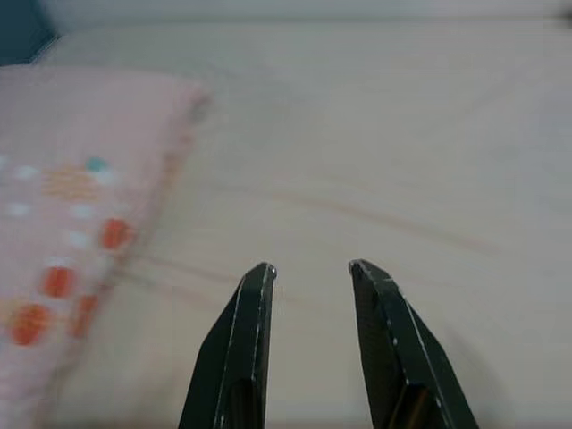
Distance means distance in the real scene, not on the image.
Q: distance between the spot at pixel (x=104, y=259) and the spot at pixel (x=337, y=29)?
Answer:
73.3 cm
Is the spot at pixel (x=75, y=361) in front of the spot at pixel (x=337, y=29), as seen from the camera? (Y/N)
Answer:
Y
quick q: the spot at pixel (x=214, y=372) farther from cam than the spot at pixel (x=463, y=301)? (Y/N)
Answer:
N
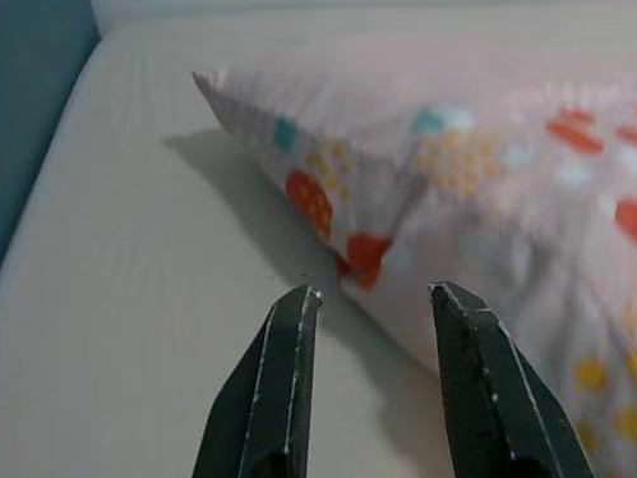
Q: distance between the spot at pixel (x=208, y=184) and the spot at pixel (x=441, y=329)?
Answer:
48.5 cm
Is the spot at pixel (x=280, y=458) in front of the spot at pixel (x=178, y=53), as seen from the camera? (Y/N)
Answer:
Y
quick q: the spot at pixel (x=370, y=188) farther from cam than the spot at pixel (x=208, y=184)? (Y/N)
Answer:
N
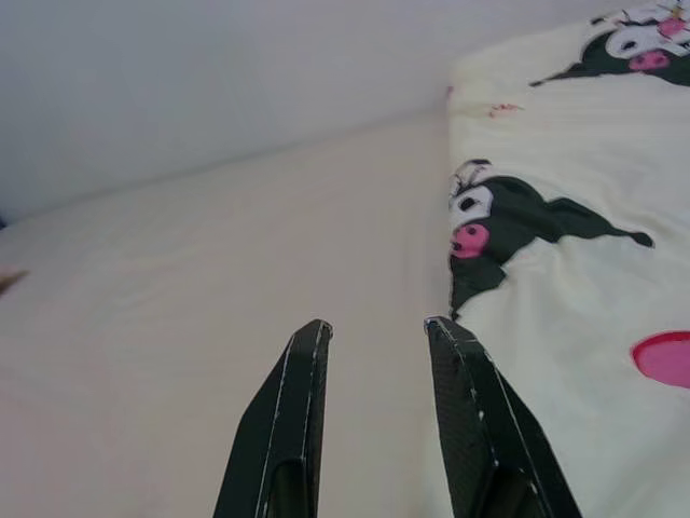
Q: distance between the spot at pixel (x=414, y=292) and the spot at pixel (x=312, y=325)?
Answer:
38.3 cm
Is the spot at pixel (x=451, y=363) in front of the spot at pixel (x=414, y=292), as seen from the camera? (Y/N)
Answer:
Y
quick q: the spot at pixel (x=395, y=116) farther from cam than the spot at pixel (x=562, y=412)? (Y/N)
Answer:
Y
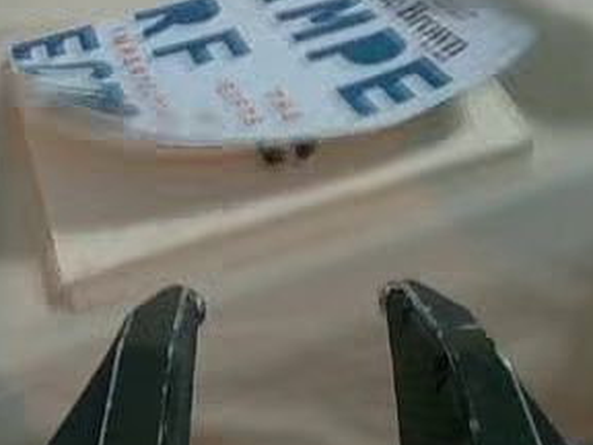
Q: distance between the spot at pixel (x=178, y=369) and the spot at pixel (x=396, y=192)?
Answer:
26.9 cm
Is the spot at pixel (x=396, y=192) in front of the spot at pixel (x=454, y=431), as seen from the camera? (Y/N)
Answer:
N
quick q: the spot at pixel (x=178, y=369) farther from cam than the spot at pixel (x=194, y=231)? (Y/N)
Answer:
N
